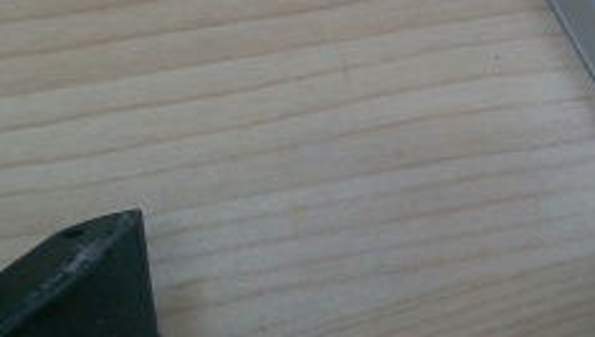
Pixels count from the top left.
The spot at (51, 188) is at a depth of 4.6 in.
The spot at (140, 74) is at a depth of 5.1 in.
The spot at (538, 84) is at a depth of 4.6 in.
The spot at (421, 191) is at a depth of 4.2 in.
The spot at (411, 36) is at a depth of 5.0 in.
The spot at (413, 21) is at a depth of 5.1 in.
